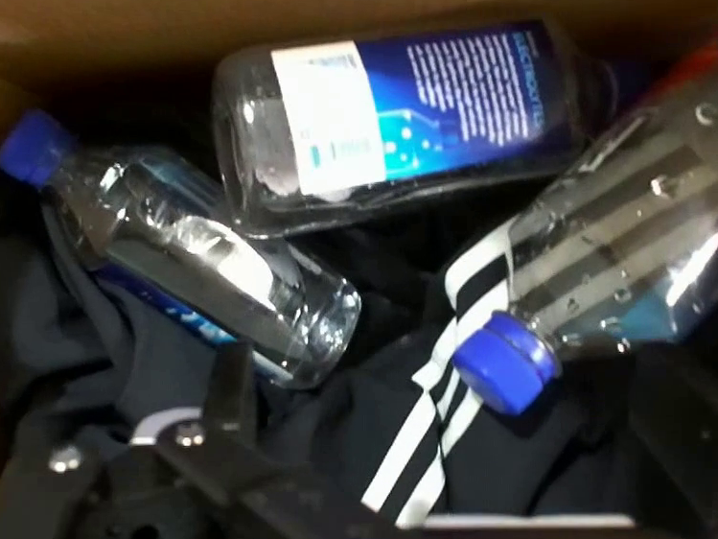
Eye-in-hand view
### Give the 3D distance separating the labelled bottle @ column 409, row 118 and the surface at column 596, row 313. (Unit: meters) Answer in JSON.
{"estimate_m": 0.091}

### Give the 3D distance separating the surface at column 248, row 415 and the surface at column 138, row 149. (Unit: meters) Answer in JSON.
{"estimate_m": 0.209}

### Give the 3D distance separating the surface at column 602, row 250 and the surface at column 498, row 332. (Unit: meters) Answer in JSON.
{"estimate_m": 0.043}

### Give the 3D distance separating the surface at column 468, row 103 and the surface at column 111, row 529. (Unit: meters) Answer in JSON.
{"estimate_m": 0.193}

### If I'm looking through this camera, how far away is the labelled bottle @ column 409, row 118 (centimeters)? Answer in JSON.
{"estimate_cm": 24.7}

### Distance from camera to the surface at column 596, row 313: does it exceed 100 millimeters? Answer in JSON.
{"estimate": true}

